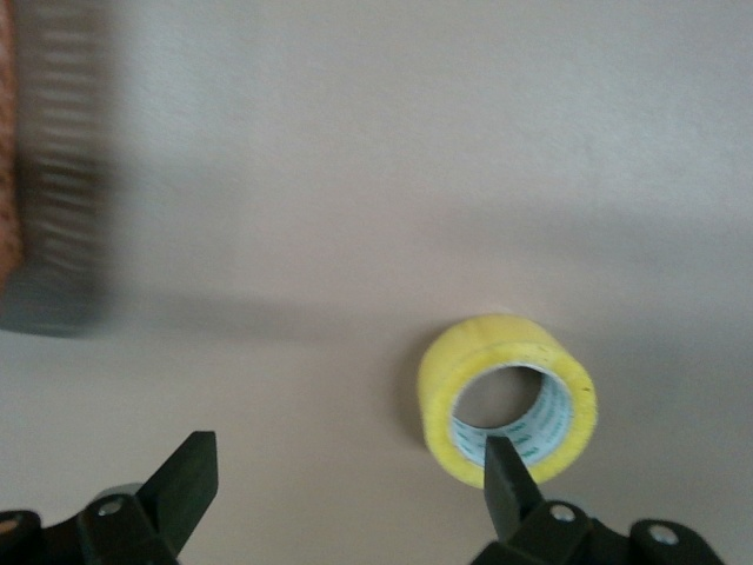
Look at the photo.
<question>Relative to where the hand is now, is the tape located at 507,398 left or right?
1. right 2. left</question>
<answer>1. right</answer>
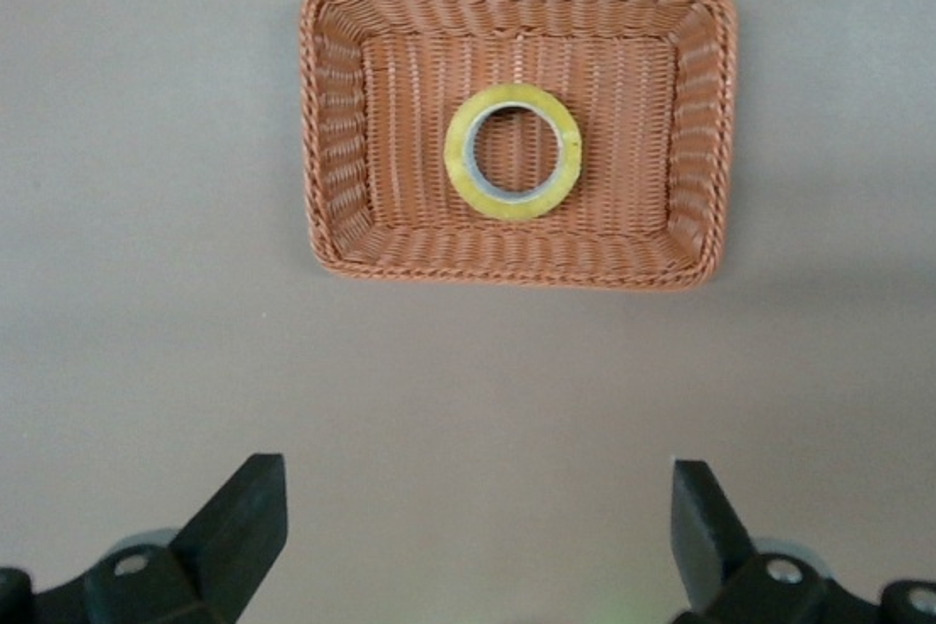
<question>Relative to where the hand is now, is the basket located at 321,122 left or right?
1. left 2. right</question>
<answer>1. left</answer>
